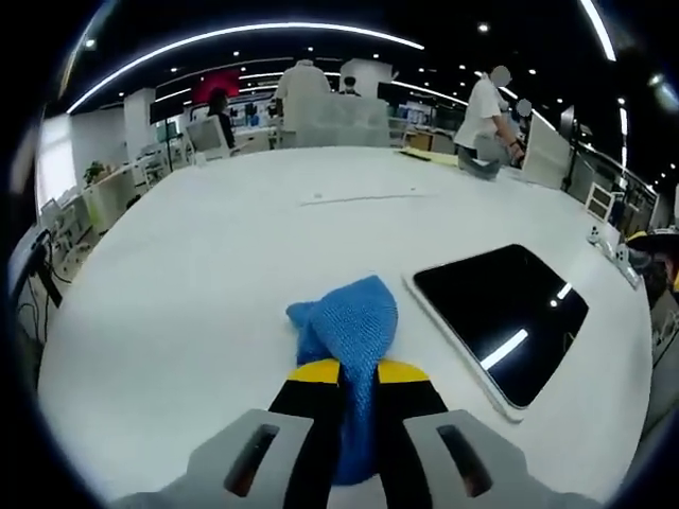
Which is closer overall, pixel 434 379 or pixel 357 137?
pixel 434 379

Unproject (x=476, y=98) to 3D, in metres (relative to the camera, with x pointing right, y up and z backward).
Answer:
(0.873, 1.123, -1.076)

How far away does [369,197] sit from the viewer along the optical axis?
1.242 feet

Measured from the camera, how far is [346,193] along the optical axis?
387mm

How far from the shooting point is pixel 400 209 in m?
0.347

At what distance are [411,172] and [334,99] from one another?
60.0cm

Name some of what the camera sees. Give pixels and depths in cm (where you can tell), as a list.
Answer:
- blue cleaning cloth [348,337]: 11.0 cm
- mirror [501,314]
- white table [212,276]: 20.0 cm

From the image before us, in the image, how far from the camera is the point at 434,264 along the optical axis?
0.233 m

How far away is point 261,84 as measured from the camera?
14.369ft

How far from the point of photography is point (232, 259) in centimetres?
22.4

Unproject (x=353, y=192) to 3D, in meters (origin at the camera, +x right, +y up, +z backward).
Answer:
(0.005, 0.122, -0.397)

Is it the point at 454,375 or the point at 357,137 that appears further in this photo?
the point at 357,137

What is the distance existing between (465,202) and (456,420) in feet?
1.457

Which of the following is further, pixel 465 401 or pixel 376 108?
pixel 376 108

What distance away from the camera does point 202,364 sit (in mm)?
124

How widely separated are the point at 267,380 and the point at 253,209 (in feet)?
0.910

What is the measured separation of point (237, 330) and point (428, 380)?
0.142 metres

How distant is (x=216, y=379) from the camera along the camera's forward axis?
11.8 centimetres
